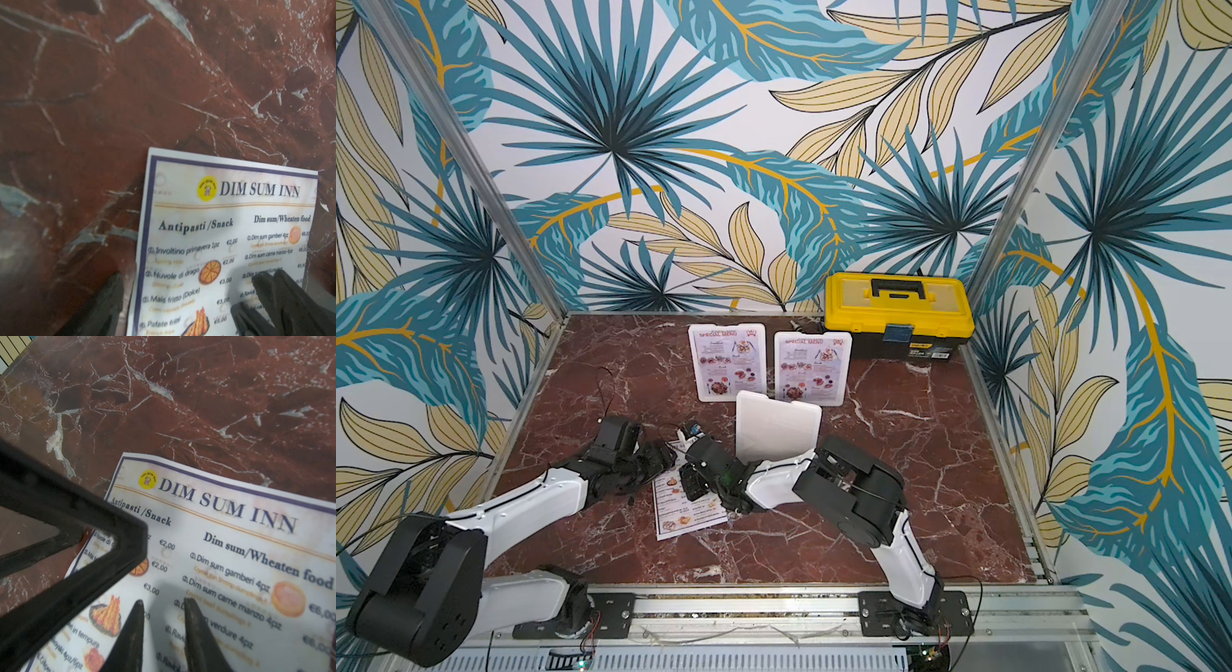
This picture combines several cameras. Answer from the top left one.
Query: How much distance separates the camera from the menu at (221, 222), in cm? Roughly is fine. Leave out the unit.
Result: 12
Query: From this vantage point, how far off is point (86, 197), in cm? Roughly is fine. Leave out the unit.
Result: 9
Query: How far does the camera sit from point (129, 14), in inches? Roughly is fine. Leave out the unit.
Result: 4
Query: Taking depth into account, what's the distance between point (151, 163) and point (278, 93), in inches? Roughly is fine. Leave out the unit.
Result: 4
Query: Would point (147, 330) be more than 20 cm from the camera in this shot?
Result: no
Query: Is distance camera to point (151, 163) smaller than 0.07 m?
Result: no
